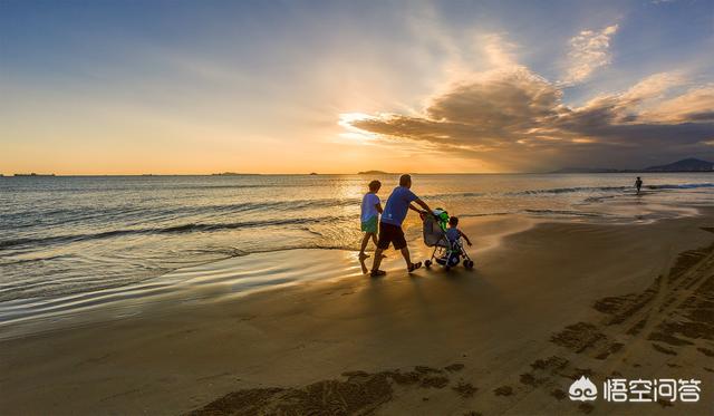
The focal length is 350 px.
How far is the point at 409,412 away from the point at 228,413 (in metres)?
1.67

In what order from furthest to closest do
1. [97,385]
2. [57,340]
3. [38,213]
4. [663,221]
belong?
1. [38,213]
2. [663,221]
3. [57,340]
4. [97,385]

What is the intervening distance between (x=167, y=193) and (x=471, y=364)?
63.8 metres

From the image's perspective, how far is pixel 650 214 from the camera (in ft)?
64.5

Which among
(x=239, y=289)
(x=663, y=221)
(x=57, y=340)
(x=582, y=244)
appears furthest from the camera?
(x=663, y=221)

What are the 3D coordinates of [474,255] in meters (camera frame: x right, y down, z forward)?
(3.46, 1.41, 10.23)

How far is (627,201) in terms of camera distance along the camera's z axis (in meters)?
30.7

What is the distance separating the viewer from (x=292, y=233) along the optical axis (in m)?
16.4

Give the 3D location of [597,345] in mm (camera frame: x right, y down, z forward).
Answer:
(3005, 1715, 4348)

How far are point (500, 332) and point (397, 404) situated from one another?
2.24 metres

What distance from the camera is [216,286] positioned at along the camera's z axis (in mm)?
7836

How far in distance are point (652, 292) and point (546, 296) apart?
75.0 inches

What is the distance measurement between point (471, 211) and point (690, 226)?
41.8ft

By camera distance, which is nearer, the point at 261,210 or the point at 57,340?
the point at 57,340

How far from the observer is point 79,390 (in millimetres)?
3701

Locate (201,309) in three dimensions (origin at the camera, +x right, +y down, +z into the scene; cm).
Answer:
(-276, 180, 618)

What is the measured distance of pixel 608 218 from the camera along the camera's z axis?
18.5 m

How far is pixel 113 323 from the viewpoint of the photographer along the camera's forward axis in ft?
18.5

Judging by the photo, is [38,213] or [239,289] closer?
[239,289]

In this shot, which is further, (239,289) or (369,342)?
(239,289)

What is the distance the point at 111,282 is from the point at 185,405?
6787mm

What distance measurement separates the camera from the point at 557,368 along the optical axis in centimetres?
382

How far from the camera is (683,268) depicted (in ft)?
26.4
